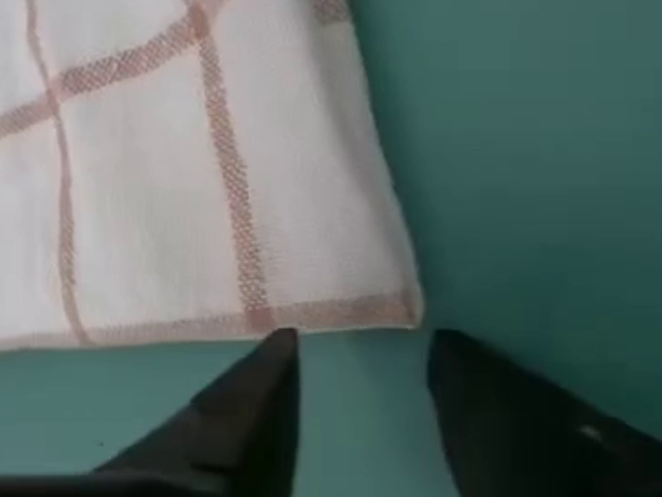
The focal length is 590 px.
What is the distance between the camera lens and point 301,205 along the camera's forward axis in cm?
11.2

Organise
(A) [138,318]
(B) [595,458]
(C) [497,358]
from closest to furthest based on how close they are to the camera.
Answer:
(B) [595,458], (C) [497,358], (A) [138,318]

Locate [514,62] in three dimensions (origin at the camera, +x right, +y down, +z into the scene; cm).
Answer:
(3.1, -3.1, 10.0)

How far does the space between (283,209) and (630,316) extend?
2.49 inches

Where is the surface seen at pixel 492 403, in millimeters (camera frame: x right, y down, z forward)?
(21, 21, 79)

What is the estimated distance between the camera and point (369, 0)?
112 mm

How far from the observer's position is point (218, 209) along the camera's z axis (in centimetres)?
12.3

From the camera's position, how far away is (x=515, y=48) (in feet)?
0.327

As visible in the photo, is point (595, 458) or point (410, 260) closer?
point (595, 458)

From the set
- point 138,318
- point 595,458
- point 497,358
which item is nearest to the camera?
point 595,458

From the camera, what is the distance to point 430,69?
108 millimetres

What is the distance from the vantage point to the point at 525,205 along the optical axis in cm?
10.2

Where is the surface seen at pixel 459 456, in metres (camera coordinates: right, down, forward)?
(0.020, 0.032, 0.091)

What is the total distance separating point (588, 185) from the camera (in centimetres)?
9.6

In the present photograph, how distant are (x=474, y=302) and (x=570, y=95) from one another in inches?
1.54

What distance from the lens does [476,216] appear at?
0.107 meters

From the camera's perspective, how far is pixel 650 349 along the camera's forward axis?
0.313 ft

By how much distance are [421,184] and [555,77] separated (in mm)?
29

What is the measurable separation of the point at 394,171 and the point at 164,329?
6.4 cm

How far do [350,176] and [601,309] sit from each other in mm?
48

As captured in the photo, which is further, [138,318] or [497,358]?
[138,318]

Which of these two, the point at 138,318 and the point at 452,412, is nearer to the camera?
the point at 452,412

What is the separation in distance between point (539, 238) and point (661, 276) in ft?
0.063
